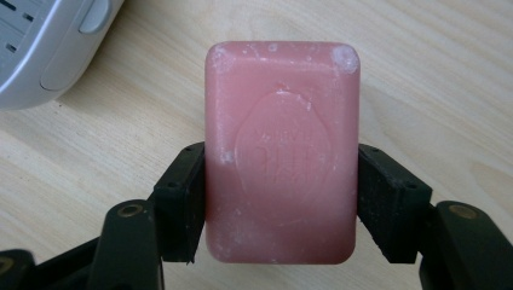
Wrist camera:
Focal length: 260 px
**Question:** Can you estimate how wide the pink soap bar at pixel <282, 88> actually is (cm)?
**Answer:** 5.0 centimeters

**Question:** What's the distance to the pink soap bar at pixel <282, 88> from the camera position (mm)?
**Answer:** 84 millimeters

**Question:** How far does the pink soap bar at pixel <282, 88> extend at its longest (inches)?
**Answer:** 2.9 inches

